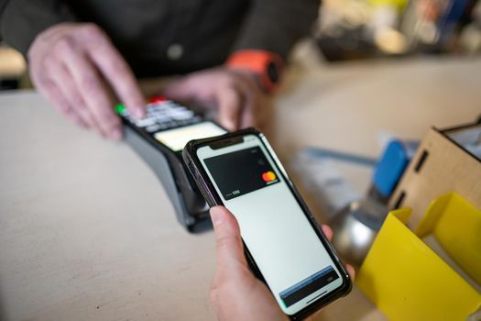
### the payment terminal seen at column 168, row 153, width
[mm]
roughly 76mm

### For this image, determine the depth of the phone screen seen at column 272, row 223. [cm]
roughly 32.9cm

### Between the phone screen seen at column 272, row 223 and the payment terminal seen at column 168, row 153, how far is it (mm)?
roughly 108mm

